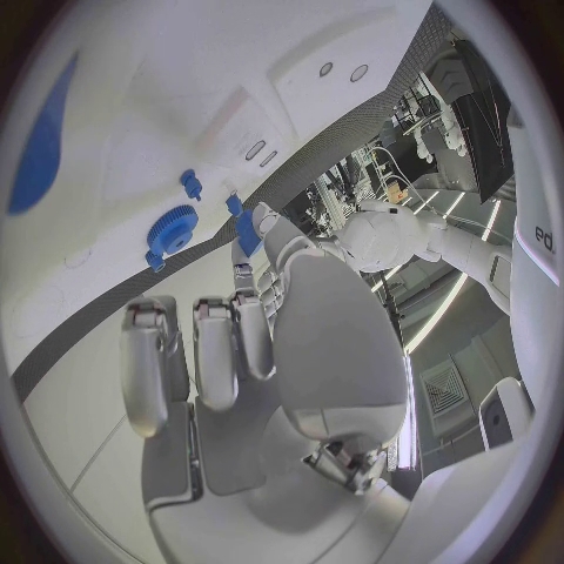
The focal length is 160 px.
How distant is the surface at [174, 240] from the surface at [302, 145]?
A) 39.9cm
B) 20.7cm
C) 10.8cm
D) 76.6cm
=> B
What depth does the camera see the surface at [207, 182] at?
A) 14.5cm
B) 7.2cm
C) 1.8cm
D) 3.6cm
=> A
Order the surface at [230, 205] and the surface at [273, 113] by distance to the camera: which is closest?
A) the surface at [230, 205]
B) the surface at [273, 113]
=> B
I need to know: is the surface at [302, 145] nearer the camera than the surface at [174, 240] is?
A) No
B) Yes
=> A
Based on this photo, what's the distance between the surface at [207, 182] and the surface at [225, 111]?
A) 11.6cm
B) 7.7cm
=> B
The surface at [288, 174] or the surface at [225, 111], farther from camera?
A) the surface at [225, 111]
B) the surface at [288, 174]
=> B
